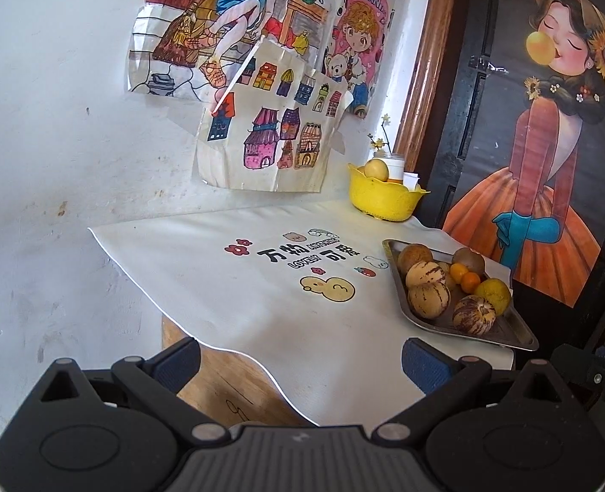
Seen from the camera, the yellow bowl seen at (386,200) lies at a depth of 71.1 centimetres.
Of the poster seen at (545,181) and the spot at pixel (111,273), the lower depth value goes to the spot at pixel (111,273).
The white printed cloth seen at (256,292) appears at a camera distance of 31.5 centimetres.
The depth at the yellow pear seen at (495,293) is 37.4 centimetres.
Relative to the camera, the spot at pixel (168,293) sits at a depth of 27.2 centimetres.
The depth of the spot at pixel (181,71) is 35.9 centimetres.
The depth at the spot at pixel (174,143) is 40.5 centimetres.
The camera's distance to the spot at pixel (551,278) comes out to 84.2 centimetres.
